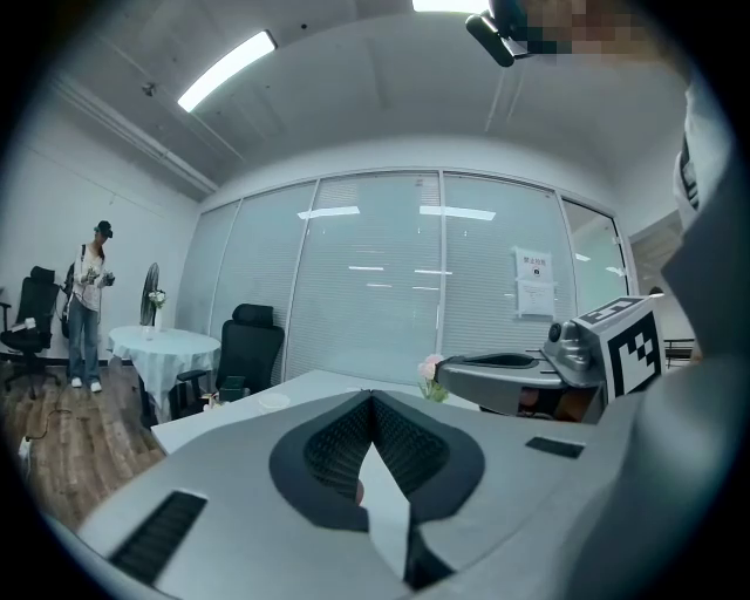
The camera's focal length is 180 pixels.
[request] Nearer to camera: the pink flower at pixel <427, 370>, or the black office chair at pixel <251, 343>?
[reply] The pink flower
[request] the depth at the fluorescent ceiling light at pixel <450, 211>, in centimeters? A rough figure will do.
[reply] 120 centimeters
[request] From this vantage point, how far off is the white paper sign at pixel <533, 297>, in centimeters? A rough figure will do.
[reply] 99 centimeters
